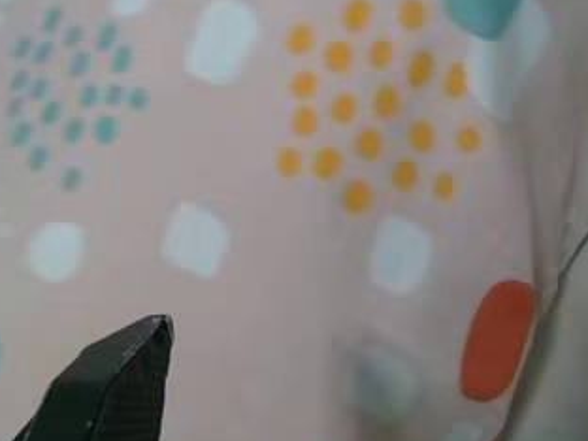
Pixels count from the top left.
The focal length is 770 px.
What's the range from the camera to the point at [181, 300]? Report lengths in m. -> Maybe 0.196 m.
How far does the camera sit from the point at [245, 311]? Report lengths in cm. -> Maybe 19.5 cm.
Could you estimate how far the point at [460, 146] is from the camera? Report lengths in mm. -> 200 mm, roughly.
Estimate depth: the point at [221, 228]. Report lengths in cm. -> I'd estimate 19.6 cm.
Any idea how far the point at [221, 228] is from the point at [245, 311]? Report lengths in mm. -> Approximately 22 mm.
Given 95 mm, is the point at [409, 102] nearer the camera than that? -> no
